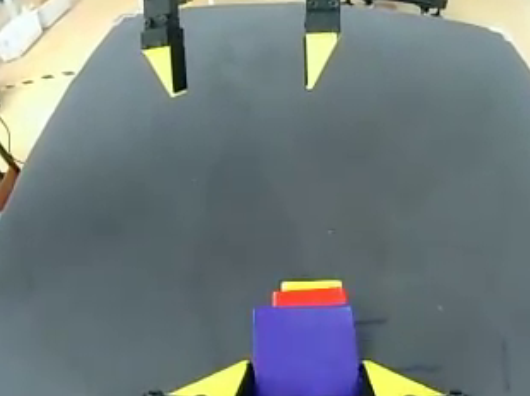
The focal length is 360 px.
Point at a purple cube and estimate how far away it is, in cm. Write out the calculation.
Position in the image: (305, 359)
Edges: (252, 356), (356, 353)
Size in pixels = sqrt((356 - 252)^2 + (356 - 353)^2) = 104 px
Actual size ≈ 2.9 cm
Depth = focal length * actual size / size in pixels = 360 * 2.9 / 104 = 10.0 cm
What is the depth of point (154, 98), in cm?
36.8
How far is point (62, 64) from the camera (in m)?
1.660
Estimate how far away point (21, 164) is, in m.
1.260
